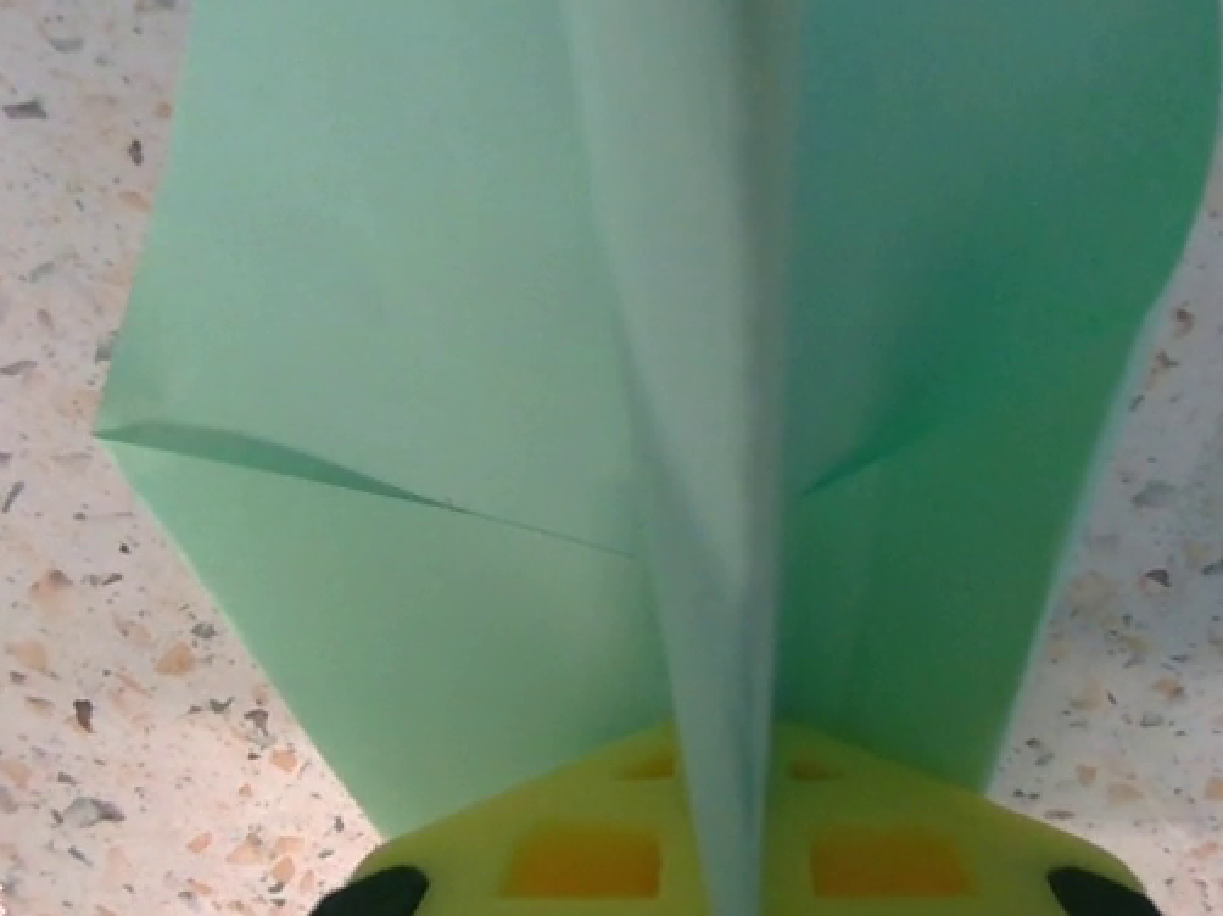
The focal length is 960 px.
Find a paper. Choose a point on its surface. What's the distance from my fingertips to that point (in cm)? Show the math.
Where the fingertips would meet: pixel (734, 768), depth ≈ 9.3 cm
Paper: pixel (676, 208), depth ≈ 7.8 cm
Ahead = object depth - fingertip depth = 7.8 - 9.3 = -1.5 cm
Right of the fingertips ≈ -0.5 cm
Down from the fingertips ≈ -5.1 cm
Distance = √(ahead² + right² + down²) = √((-1.5)² + (-0.5)² + (-5.1)²) = 5.3 cm
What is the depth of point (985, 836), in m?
0.066
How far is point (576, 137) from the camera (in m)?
0.077
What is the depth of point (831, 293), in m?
0.079
